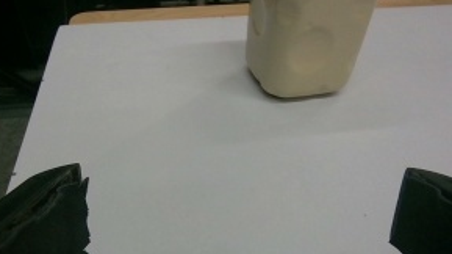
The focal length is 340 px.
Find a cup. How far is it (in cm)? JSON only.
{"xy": [310, 35], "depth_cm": 24.8}
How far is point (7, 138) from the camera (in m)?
1.19
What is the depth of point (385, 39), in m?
0.38
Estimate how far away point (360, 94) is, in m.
0.30
